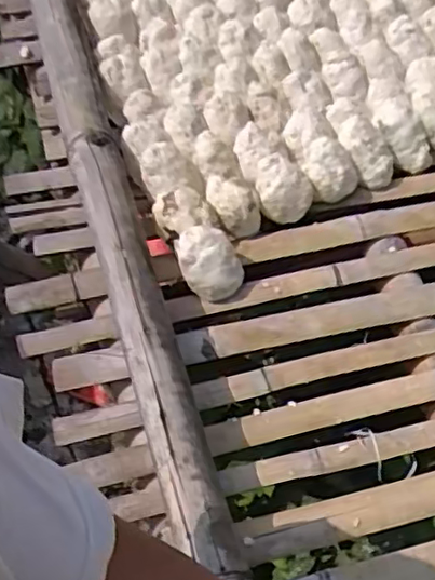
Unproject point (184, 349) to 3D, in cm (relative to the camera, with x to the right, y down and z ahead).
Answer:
(-3.8, 7.0, 78.9)

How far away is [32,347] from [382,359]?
0.398 meters

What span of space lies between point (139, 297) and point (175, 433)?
0.165 meters

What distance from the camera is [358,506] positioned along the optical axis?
2.144 ft

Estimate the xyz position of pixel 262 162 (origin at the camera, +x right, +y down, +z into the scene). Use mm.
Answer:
(59, -153, 885)

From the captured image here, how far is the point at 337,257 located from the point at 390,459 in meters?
0.283

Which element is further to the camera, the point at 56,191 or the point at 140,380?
the point at 56,191

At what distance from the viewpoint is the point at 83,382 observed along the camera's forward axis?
30.35 inches

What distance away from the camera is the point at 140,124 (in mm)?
948

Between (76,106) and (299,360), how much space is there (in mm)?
422

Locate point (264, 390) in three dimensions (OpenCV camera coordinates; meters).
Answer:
(0.053, 0.113, 0.754)

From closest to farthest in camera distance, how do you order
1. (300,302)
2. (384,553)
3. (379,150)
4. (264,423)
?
(384,553)
(264,423)
(300,302)
(379,150)

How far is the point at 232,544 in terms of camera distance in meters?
0.569

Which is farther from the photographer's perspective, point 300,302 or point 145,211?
point 145,211

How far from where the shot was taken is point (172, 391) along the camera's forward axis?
0.664 metres

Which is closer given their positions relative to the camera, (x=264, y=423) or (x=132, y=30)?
(x=264, y=423)

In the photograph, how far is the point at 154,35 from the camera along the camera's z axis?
1045 mm

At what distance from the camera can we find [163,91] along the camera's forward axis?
995mm

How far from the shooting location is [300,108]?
0.963m

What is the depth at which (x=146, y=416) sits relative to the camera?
2.171 ft

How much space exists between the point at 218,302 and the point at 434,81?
0.456 meters

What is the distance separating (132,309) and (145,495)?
7.54 inches

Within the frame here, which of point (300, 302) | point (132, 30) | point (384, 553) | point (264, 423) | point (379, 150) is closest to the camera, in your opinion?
point (384, 553)
